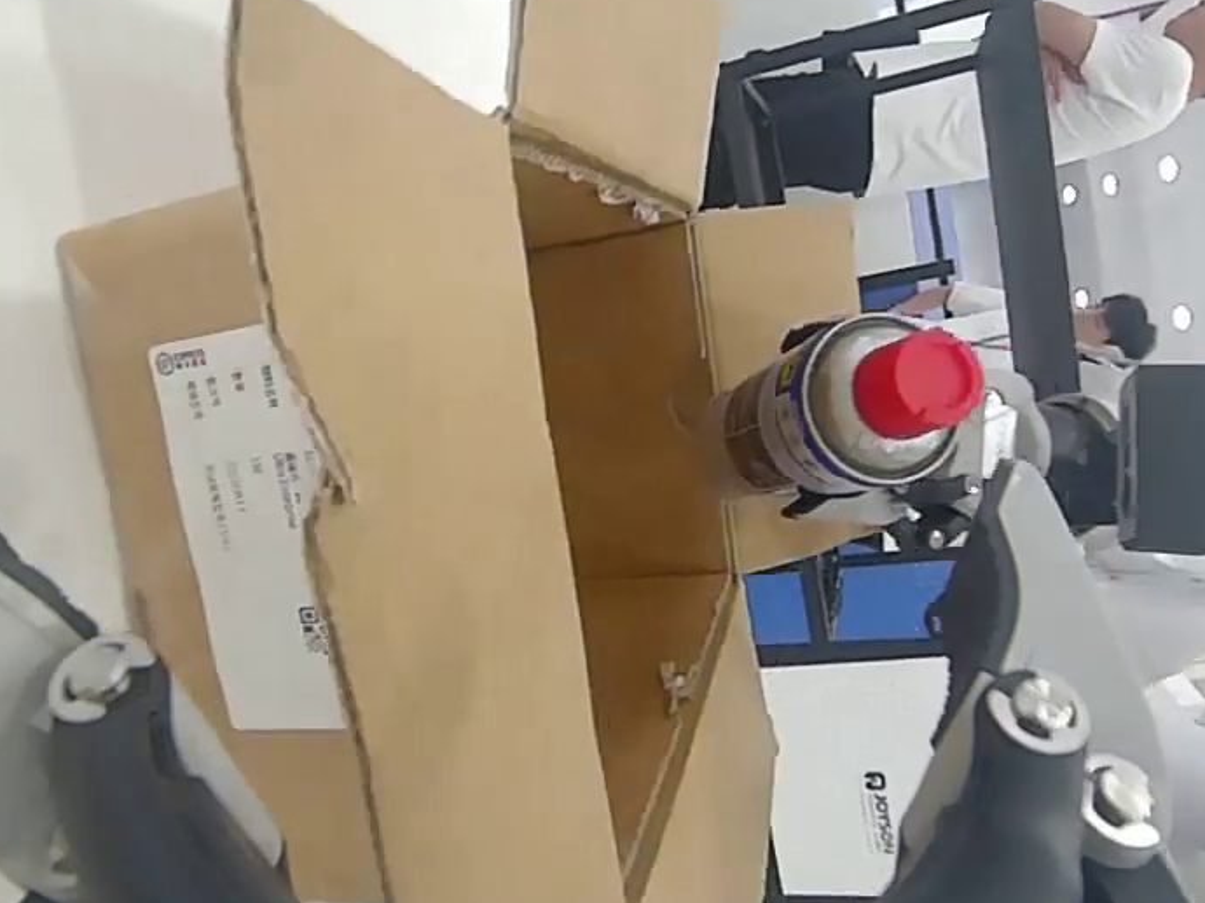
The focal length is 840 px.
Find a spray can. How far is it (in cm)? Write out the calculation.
Pixel: (865, 404)
Edge pixels: (830, 323), (868, 492)
Apparent span = √((868 - 830)² + (492 - 323)²) = 173 px
Real span ≈ 6.3 cm
Depth = focal length · real span / apparent span = 840 · 6.3 / 173 = 30.6 cm
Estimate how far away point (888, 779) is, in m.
3.264
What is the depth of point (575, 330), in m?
0.472
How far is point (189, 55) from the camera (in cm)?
32.6
